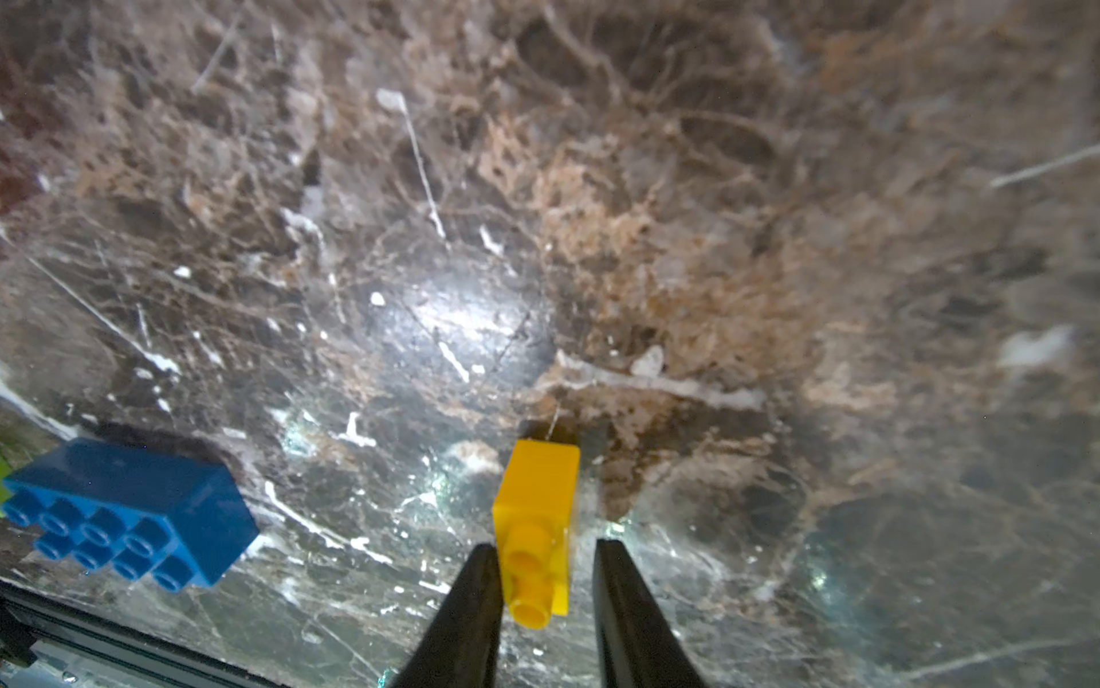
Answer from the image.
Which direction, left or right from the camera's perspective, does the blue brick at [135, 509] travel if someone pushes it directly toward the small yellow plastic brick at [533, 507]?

right

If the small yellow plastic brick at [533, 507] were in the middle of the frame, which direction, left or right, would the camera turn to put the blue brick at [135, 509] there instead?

left

